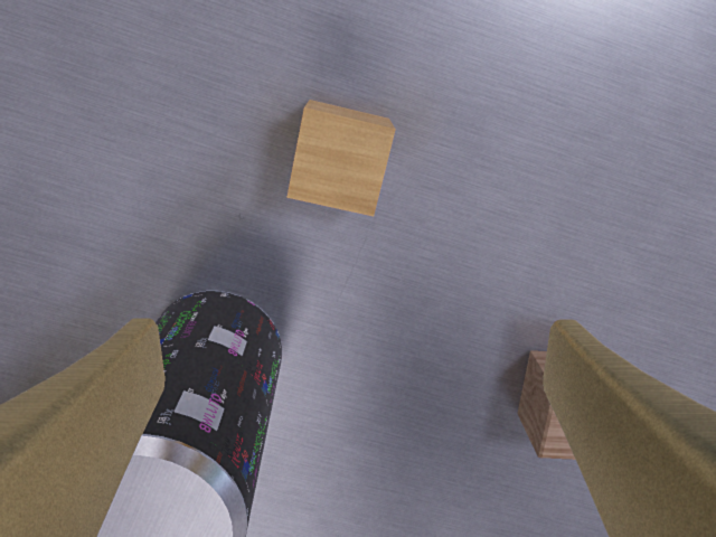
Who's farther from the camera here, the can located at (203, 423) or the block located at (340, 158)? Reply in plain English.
I think the block.

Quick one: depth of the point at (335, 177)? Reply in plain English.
Somewhere near 233 millimeters.

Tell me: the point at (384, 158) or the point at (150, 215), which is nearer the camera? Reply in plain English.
I'd say the point at (384, 158).

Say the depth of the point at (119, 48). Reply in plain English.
Roughly 248 millimeters.

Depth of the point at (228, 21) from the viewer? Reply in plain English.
Roughly 245 millimeters.

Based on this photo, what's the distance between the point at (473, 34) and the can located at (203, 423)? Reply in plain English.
~191 millimeters

